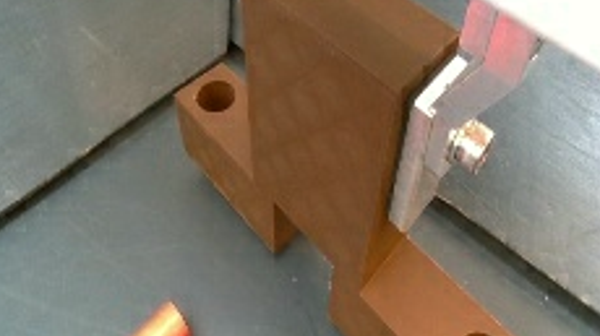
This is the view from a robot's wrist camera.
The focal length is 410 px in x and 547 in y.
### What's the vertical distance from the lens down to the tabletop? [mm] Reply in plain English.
The lens's height over the tabletop is 162 mm.

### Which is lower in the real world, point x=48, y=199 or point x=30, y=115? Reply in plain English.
The one that's lower is point x=48, y=199.

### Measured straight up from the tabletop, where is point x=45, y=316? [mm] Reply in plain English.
Relative to the tabletop, the height of point x=45, y=316 is 0 mm.

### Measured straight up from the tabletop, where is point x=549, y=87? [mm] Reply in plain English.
Measured up from the tabletop, point x=549, y=87 is at 51 mm.

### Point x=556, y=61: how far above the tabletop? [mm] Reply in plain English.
Point x=556, y=61 is 57 mm above the tabletop.

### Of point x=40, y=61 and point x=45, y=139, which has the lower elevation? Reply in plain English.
The one that's lower is point x=45, y=139.

